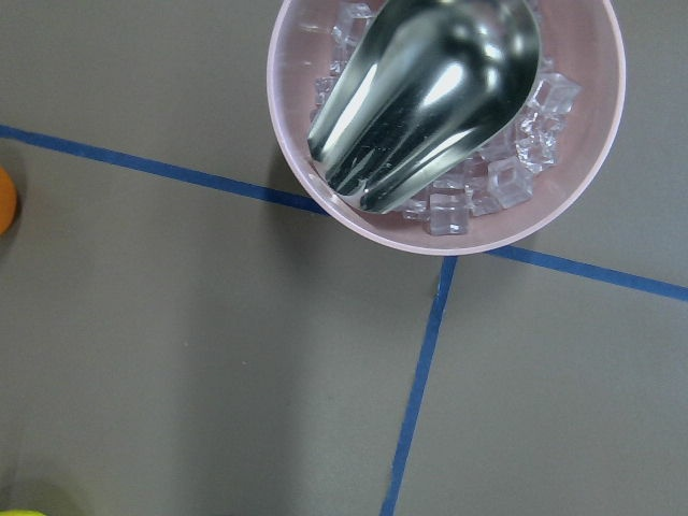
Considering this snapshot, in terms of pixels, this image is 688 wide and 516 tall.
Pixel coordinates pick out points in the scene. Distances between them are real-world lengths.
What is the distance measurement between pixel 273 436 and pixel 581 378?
0.771 ft

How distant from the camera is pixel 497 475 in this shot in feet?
1.226

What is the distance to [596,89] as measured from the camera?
0.983ft

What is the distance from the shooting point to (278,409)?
375 mm

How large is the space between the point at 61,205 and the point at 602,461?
1.480ft

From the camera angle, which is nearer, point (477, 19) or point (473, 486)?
point (477, 19)

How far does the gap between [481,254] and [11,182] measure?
1.149 feet

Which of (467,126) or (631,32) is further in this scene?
(631,32)

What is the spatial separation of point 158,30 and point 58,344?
0.818 ft

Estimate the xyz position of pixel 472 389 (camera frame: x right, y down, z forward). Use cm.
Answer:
(9.5, 10.0, 37.3)

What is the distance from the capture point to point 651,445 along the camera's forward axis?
1.221 feet

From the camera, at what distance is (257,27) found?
0.372m

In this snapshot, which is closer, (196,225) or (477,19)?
(477,19)

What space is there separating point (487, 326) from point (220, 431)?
21.6 centimetres

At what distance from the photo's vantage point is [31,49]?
37.5 cm

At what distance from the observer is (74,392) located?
0.377m

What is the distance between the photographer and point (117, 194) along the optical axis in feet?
1.231

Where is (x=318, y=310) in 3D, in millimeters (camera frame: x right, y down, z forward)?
(-20, 40, 374)

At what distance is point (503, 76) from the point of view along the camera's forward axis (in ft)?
0.936

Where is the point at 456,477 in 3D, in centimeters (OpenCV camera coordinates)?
(8.3, 16.7, 37.4)

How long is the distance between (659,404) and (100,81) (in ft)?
1.594
